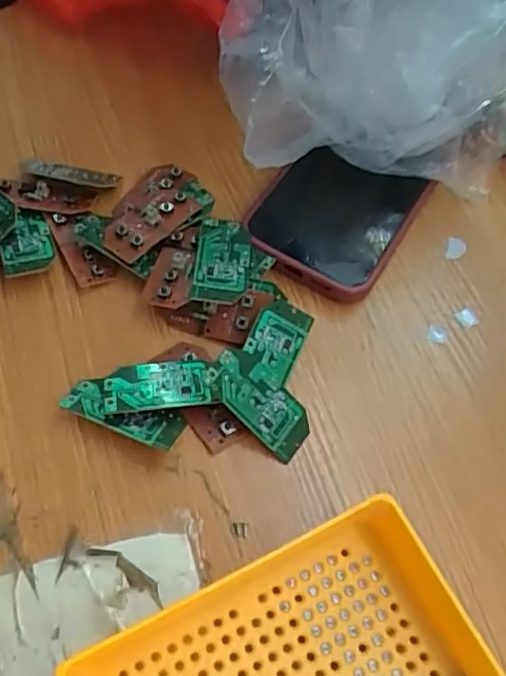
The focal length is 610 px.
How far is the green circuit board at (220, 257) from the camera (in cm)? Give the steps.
Edges: (220, 220), (220, 303)
Physical size ≈ 4.6 cm
Size in the image = 303 − 220 = 83 px
Depth = focal length × physical size ÷ size in the image = 610 × 4.6 ÷ 83 = 33.8 cm
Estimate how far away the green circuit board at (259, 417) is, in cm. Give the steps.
Edges: (224, 369), (300, 446)
Physical size ≈ 5.4 cm
Size in the image = √((300 − 224)² + (446 − 369)²) = 108 px
Depth = focal length × physical size ÷ size in the image = 610 × 5.4 ÷ 108 = 30.5 cm
